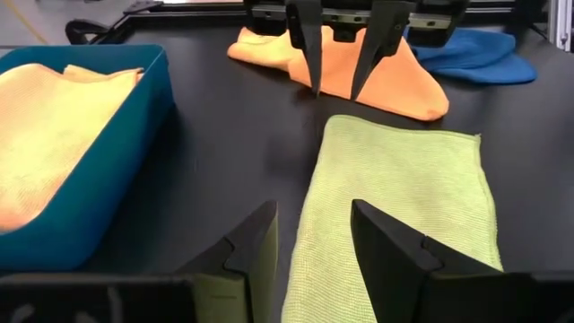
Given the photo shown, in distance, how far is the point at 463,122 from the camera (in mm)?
322

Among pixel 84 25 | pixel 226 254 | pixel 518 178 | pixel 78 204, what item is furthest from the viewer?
pixel 84 25

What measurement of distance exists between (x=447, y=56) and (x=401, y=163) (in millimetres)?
216

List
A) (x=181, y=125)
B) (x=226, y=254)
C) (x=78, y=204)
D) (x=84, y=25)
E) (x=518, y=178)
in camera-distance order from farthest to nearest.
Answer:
1. (x=84, y=25)
2. (x=181, y=125)
3. (x=518, y=178)
4. (x=78, y=204)
5. (x=226, y=254)

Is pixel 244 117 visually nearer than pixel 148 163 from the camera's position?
No

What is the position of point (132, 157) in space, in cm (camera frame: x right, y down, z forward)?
(-15.1, -0.7, 27.8)

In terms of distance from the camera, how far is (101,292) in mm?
35

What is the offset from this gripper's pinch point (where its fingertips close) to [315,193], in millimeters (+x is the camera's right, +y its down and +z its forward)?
(13, 7, 149)

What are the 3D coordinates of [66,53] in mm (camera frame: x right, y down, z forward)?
(-265, -132, 342)

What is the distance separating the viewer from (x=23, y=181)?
0.733 feet

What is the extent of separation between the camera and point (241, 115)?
34.9cm

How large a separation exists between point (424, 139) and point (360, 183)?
96 mm

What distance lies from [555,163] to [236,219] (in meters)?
0.304

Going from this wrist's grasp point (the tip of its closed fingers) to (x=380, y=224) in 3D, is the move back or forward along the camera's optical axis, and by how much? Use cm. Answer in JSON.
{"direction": "back", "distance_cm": 2.8}

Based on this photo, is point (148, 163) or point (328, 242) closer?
point (328, 242)

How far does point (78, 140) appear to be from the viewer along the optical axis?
10.45 inches

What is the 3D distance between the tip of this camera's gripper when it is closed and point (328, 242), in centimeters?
12.4

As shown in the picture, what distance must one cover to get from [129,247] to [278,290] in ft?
0.415

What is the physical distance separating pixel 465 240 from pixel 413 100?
179 mm

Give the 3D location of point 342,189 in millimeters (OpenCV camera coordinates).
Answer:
(48, 23, 261)

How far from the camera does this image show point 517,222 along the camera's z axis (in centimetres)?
23.3

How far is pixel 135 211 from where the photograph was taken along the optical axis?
25.7 centimetres

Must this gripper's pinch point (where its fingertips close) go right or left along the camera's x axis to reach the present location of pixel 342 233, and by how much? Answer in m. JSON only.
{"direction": "right", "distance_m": 0.032}

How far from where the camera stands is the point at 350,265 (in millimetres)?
211

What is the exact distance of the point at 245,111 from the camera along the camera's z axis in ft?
1.157

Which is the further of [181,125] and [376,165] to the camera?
[181,125]

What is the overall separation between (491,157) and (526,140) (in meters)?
0.053
